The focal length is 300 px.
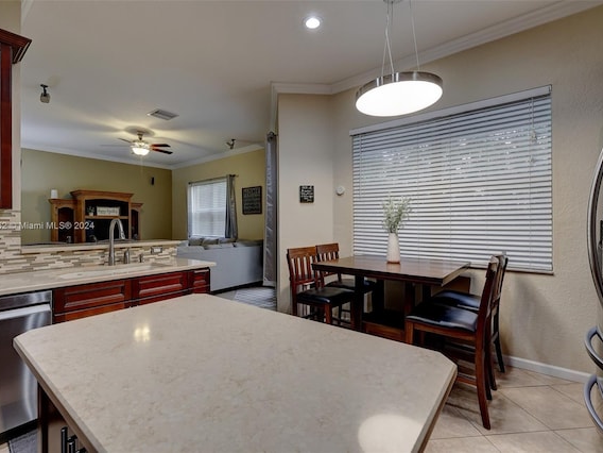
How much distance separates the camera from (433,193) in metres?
2.98

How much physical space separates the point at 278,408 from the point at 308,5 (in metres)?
2.66

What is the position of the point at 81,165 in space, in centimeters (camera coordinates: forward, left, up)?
(667, 488, 135)

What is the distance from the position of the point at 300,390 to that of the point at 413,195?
2.77 m

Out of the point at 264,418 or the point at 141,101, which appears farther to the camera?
the point at 141,101

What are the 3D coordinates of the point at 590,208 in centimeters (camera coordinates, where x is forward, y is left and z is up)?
(148, -139, 8)

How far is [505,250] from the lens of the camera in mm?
2628

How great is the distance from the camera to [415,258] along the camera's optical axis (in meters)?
3.01

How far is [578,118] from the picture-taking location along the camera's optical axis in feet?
7.58

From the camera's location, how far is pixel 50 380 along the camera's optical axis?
0.71m

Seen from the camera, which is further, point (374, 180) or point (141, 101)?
point (141, 101)

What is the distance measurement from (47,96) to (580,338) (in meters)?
5.74

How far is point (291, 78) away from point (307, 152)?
843 millimetres

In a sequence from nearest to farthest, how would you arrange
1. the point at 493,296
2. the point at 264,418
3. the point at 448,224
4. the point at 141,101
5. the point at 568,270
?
1. the point at 264,418
2. the point at 493,296
3. the point at 568,270
4. the point at 448,224
5. the point at 141,101

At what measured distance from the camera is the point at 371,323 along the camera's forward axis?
92.7 inches

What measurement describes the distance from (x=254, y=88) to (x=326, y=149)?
115 cm

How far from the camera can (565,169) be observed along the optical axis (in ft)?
7.77

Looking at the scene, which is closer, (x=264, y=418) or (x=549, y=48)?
(x=264, y=418)

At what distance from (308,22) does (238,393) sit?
275 centimetres

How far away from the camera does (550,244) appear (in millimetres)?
2439

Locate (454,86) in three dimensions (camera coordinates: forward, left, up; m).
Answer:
(2.85, -1.43, 1.30)

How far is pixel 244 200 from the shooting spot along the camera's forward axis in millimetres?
6498

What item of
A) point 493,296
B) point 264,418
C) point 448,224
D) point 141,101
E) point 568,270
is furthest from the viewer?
point 141,101
